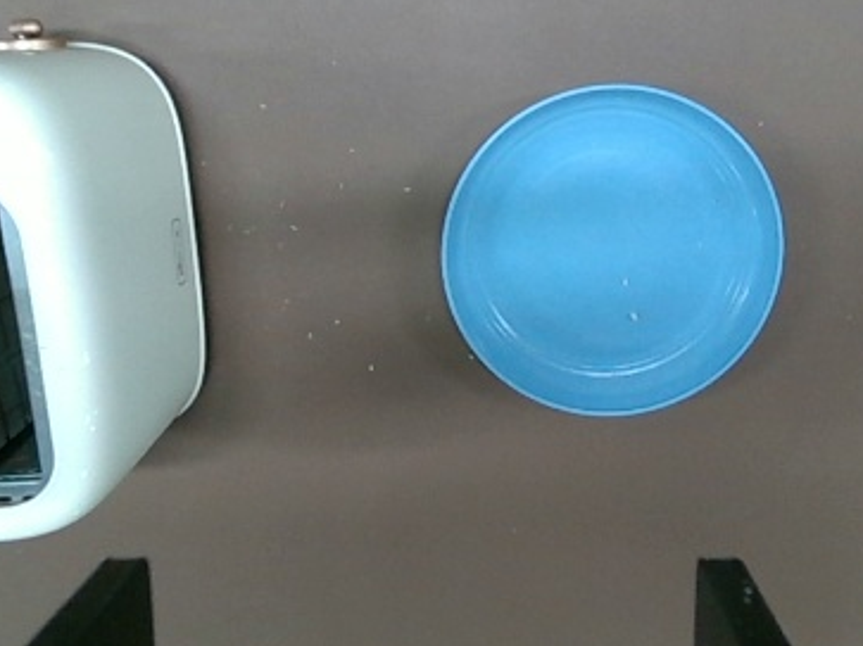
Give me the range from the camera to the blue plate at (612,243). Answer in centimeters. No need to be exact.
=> approximately 55 centimeters
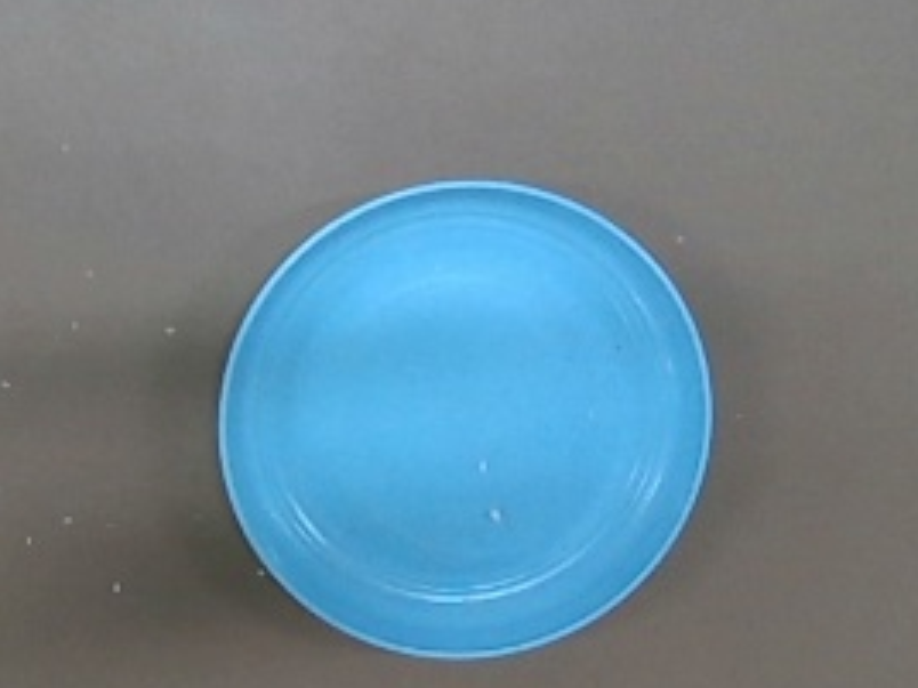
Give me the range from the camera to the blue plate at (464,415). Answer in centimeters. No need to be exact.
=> approximately 55 centimeters
